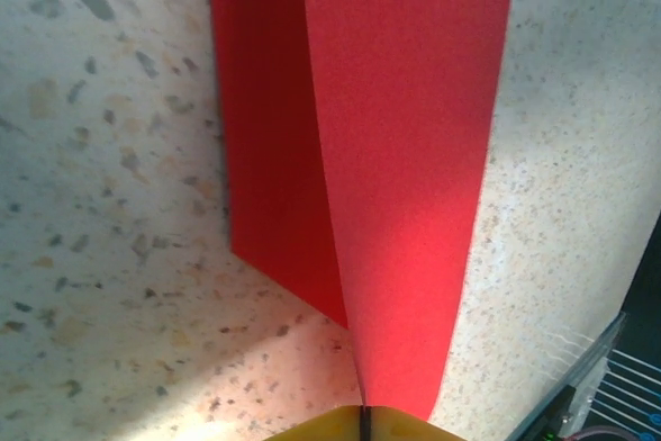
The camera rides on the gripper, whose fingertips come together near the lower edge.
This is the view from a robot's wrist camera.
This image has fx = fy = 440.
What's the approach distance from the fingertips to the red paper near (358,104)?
3.3cm
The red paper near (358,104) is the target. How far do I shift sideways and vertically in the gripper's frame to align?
left: 0.2cm / up: 6.2cm
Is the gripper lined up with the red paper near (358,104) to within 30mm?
no
